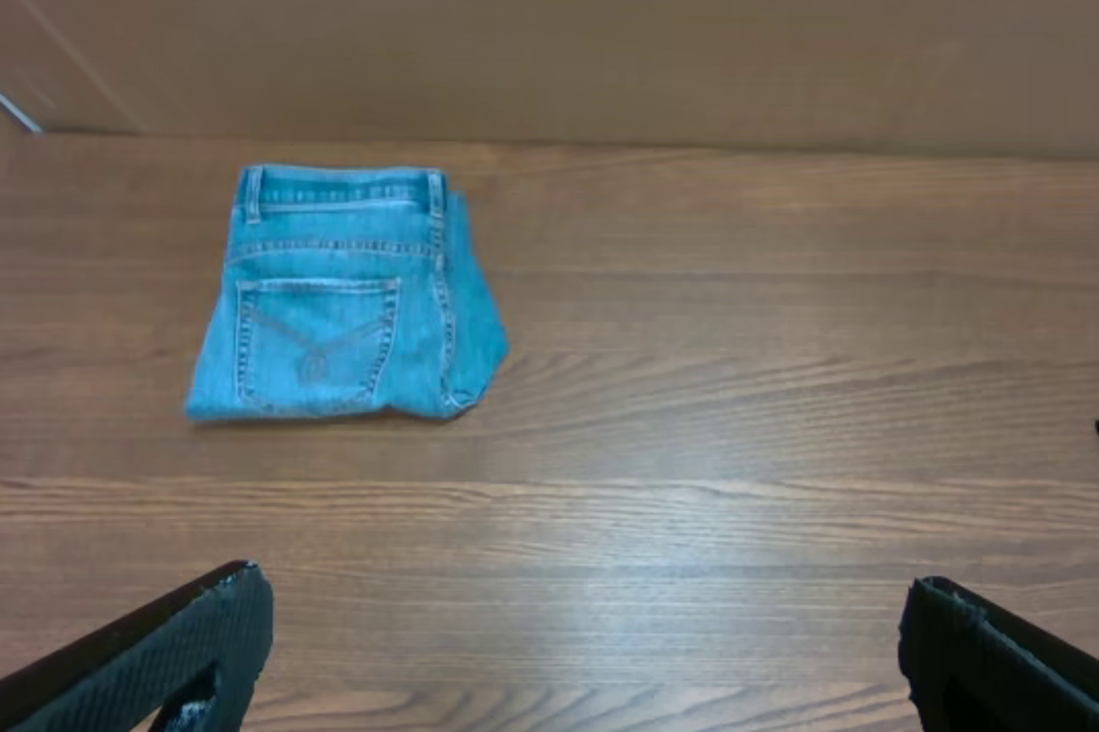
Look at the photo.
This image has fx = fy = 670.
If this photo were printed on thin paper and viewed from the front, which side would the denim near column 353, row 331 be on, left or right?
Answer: left
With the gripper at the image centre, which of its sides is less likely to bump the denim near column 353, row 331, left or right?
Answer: right
